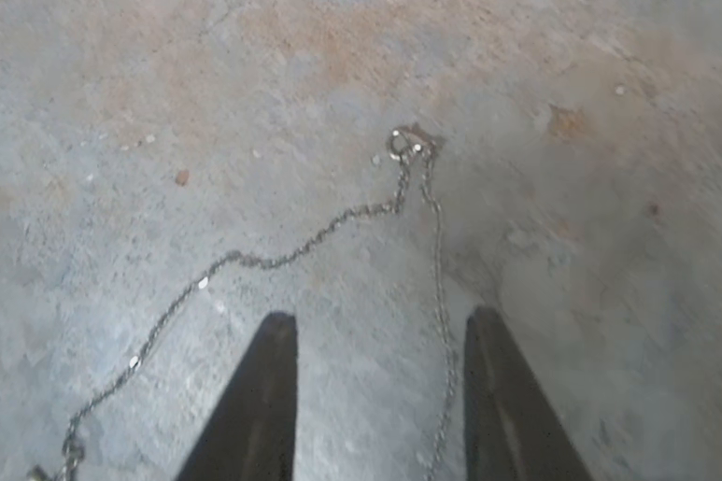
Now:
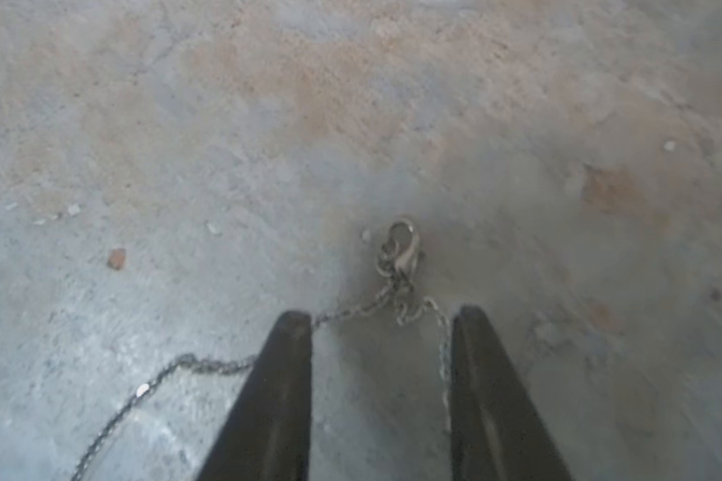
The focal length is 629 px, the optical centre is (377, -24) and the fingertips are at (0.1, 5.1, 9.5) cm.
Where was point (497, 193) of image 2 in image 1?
[480, 128]
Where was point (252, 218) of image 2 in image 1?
[287, 146]
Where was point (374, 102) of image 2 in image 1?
[384, 55]
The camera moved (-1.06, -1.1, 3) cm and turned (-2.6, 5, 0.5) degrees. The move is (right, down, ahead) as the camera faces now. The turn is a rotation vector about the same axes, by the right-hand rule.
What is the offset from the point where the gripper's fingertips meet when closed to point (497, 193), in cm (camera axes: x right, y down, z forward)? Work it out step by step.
Same point in image 1: (480, 128)
Lens distortion: small
Without the rotation = (480, 128) rotated by (2.6, -5, -0.5) degrees = (425, 96)
Parallax in y = 96 - 193 = -97 px
Pixels from centre = 96 - (-24) = 120 px
Depth = (focal length × move down - pixels from centre × move ahead) / parallax = (629 × (-1.1) - 120 × 3) / (-97) = (-691.9 - 360) / (-97) = -1051.9 / (-97) = 10.8 cm
Right of the camera ≈ 2.1 cm
Down from the camera ≈ 3.5 cm
From the fingertips = (right, down, depth) - fingertips = (2.1, 3.5, 10.8) - (0.1, 5.1, 9.5) = (2.0, -1.6, 1.3) cm
If I closed now, would that point be between the fingertips? no
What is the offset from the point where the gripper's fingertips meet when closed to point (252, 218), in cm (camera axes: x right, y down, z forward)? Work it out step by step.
Same point in image 1: (287, 146)
Lens distortion: small
Without the rotation = (287, 146) rotated by (2.6, -5, -0.5) degrees = (233, 119)
Parallax in y = 119 - 218 = -99 px
Pixels from centre = 119 - (-24) = 143 px
Depth = (focal length × move down - pixels from centre × move ahead) / parallax = (629 × (-1.1) - 143 × 3) / (-99) = (-691.9 - 429) / (-99) = -1120.9 / (-99) = 11.3 cm
Right of the camera ≈ -2.2 cm
Down from the camera ≈ 4.0 cm
From the fingertips = (right, down, depth) - fingertips = (-2.2, 4.0, 11.3) - (0.1, 5.1, 9.5) = (-2.3, -1.1, 1.8) cm
If I closed now, would that point be between the fingertips? no
